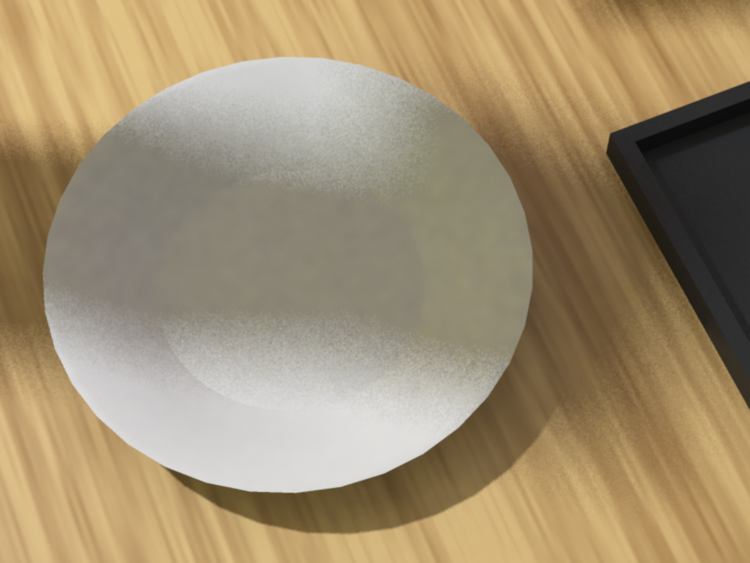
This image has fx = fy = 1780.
(1) What's the range from the camera to the point at 728,20? Measure in millimetres.
Solution: ~669 millimeters
(2) I need the actual distance from the plate seen at 287,274 to the point at 633,83, not the on-screen one. Measure in millimetres.
Solution: ~149 millimeters
(3) Less than 400 millimeters from the camera: is that where the plate seen at 287,274 is?
Solution: No
(4) Find the distance between the point at 728,20 and the point at 192,298. Measure in millimetres.
Solution: ~228 millimeters
(5) How far do you reckon the point at 293,417 is from the point at 377,306? Measure in millimetres.
Solution: ~50 millimeters
(6) Measure the point at 323,334 to the point at 318,206, straight line. Measure in millimetres.
Solution: ~50 millimeters
(7) The point at 633,83 — depth? Measure in millimetres.
Solution: ~656 millimeters
(8) distance camera the point at 318,206
Measure in millimetres.
Solution: ~629 millimeters
